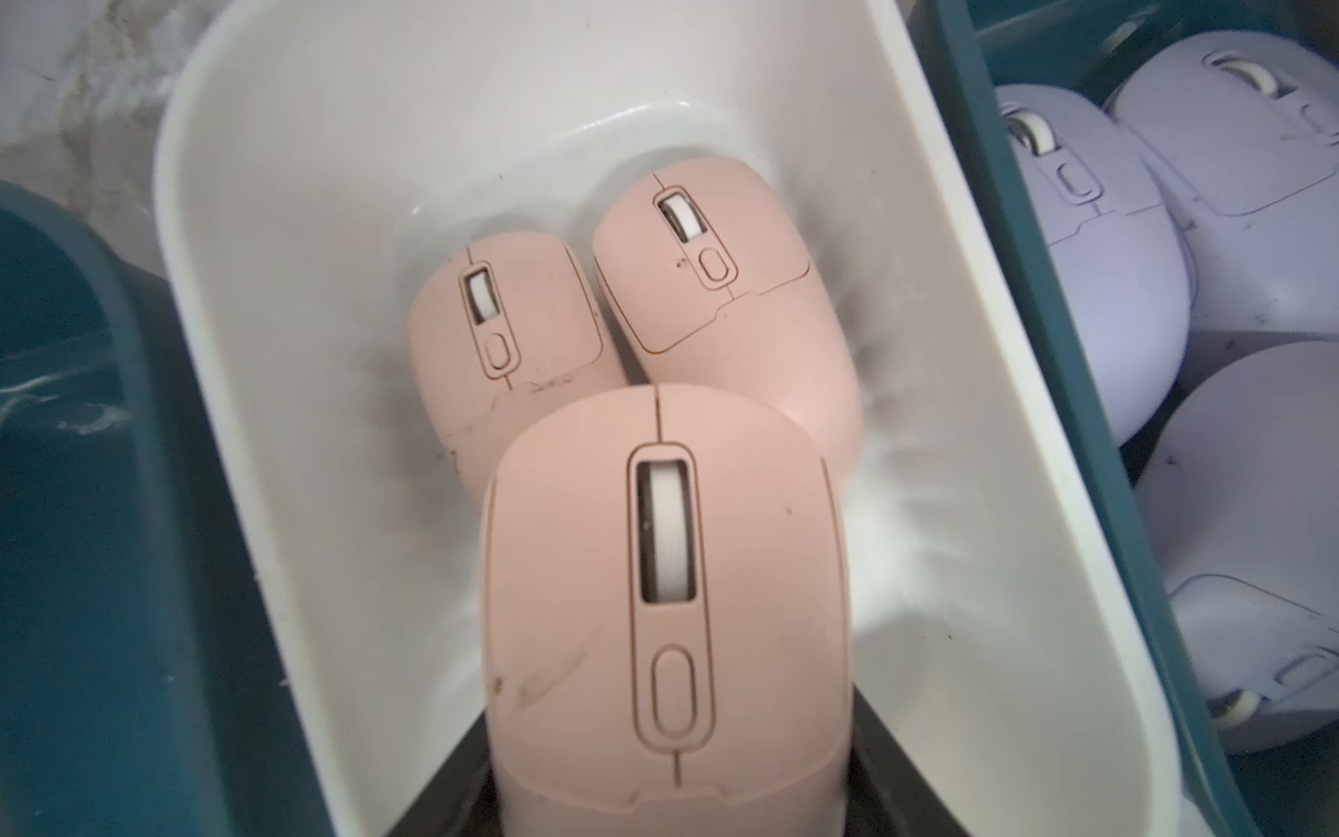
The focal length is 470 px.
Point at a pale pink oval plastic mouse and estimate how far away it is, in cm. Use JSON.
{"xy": [667, 667], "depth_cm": 6.2}
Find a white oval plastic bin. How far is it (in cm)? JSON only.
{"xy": [374, 132], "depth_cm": 12.3}
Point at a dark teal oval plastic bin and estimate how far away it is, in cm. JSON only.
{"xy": [150, 734], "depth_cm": 15.3}
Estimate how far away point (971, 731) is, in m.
0.12
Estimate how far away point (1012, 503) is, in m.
0.09
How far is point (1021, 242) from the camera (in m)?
0.09
